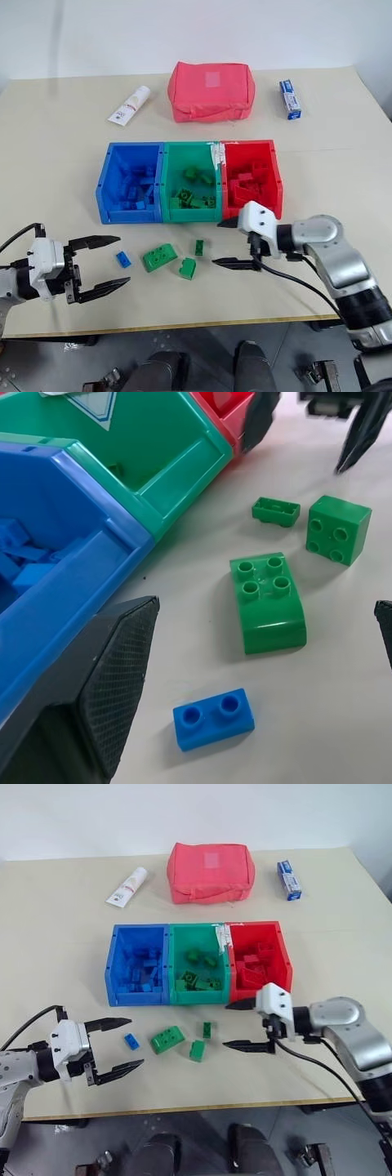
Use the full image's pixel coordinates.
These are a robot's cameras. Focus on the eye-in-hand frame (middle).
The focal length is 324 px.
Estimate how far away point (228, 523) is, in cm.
24.8
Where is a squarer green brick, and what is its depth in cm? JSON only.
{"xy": [337, 527], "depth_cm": 19.0}
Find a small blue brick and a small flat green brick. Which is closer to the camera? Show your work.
Small blue brick: pixel (214, 719), depth ~ 13.1 cm
Small flat green brick: pixel (274, 510), depth ~ 23.4 cm
Depths: 13.1 < 23.4
Closer: small blue brick
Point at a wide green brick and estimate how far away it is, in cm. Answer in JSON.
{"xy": [268, 602], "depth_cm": 16.3}
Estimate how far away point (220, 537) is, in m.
0.237
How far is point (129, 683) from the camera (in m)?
0.077
